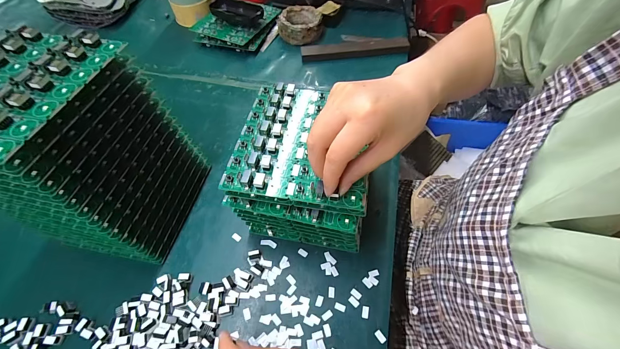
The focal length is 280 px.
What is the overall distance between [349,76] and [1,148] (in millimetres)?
465

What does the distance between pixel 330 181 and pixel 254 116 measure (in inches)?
5.33

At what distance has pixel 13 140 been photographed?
20.1 centimetres

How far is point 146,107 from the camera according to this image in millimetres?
307

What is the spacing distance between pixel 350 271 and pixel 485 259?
148 millimetres

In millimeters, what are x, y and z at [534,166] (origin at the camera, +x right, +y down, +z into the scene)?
(160, -6, 199)

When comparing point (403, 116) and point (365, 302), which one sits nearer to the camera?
point (403, 116)

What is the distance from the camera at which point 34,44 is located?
10.71 inches

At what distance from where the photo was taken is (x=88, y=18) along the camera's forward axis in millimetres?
601

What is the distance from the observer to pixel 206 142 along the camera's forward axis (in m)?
0.437

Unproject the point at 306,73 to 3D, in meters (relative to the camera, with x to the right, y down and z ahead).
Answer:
(-0.006, -0.188, 0.523)

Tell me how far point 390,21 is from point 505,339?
0.638 m

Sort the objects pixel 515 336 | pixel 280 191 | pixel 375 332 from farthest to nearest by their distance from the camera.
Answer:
pixel 375 332
pixel 280 191
pixel 515 336

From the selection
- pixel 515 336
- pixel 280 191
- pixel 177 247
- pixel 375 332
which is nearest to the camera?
pixel 515 336

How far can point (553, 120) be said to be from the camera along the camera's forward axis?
0.207 metres

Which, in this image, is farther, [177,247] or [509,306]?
[177,247]

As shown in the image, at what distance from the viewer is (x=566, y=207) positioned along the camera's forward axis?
0.168 meters

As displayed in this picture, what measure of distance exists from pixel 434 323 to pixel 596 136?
26.9cm

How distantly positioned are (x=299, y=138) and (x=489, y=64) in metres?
0.230

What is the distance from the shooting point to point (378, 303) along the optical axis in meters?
0.300

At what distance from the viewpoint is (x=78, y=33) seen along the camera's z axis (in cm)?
26.5

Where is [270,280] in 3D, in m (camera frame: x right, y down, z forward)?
(-0.045, 0.120, 0.319)

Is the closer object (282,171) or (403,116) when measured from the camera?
(403,116)
